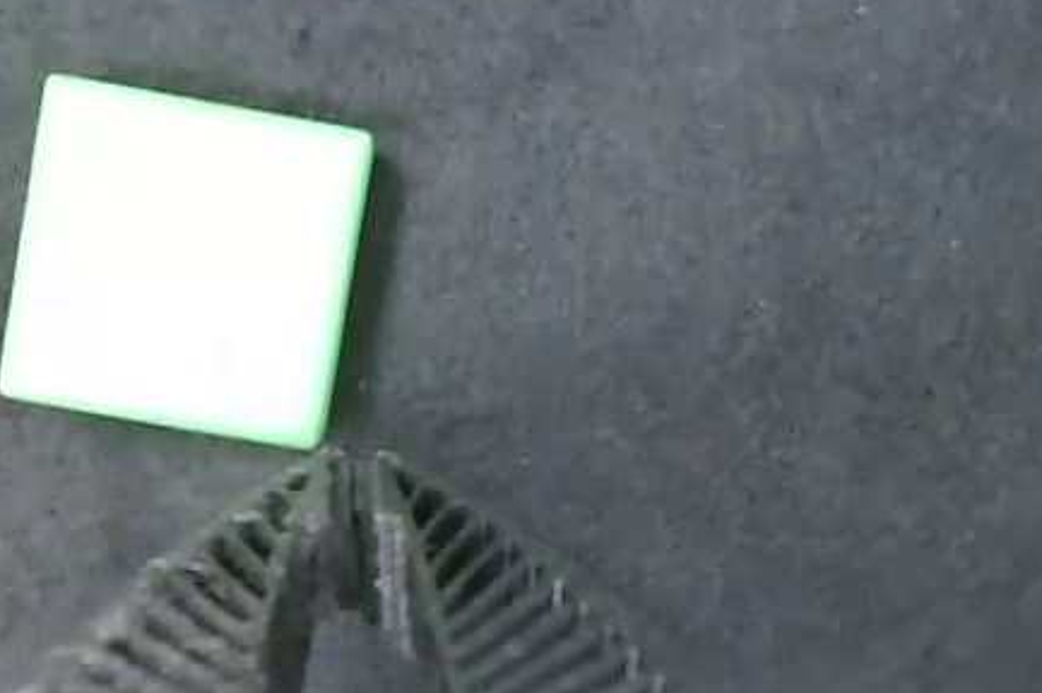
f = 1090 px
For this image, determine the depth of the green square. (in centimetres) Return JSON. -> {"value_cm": 12.0}
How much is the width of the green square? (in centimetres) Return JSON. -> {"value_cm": 3.6}
